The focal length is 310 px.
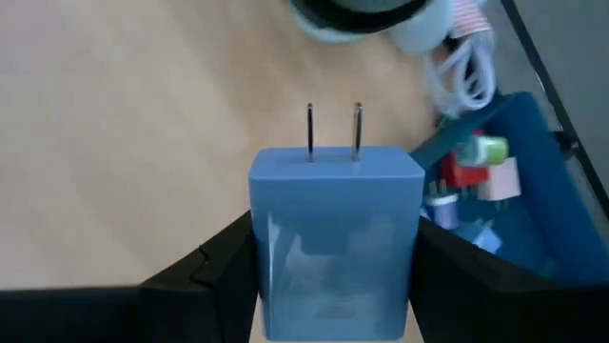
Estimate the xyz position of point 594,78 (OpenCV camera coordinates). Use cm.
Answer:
(162.3, -50.7, 170.9)

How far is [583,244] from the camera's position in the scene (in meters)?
0.366

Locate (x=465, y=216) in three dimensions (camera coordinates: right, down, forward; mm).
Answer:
(188, 54, 355)

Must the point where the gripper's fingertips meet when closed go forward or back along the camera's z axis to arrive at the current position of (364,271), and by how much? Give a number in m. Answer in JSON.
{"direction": "back", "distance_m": 0.025}

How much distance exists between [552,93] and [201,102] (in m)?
1.976

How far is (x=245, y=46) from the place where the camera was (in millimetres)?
280

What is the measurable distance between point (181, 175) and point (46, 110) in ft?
0.358

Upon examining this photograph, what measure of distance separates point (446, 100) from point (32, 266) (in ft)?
1.241

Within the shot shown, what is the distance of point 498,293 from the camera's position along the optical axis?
0.181 ft

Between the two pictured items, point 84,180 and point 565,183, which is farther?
point 565,183

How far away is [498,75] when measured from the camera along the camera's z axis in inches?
59.13

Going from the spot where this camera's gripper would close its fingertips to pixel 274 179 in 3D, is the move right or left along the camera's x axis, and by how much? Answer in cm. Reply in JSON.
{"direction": "left", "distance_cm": 1.8}

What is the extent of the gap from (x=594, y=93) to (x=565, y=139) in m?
1.921

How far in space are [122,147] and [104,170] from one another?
2.3 centimetres

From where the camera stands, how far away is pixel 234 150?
278 millimetres

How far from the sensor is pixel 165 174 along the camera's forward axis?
260 millimetres

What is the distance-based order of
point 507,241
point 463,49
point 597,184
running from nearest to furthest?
point 463,49 < point 507,241 < point 597,184

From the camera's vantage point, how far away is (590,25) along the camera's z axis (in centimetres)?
169.9

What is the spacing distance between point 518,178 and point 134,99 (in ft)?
1.404

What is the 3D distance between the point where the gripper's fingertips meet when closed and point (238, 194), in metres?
0.183

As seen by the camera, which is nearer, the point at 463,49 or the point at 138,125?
the point at 138,125

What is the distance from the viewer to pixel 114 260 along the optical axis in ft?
0.815

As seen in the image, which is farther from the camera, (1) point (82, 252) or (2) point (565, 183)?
(2) point (565, 183)

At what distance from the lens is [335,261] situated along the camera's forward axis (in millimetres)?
83

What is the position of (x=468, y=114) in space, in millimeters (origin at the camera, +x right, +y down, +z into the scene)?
(164, -55, 305)

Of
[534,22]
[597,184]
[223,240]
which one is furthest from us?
[597,184]

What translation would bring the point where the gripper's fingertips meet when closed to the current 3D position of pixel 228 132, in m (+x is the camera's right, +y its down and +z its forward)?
(-0.077, -0.051, 0.167)
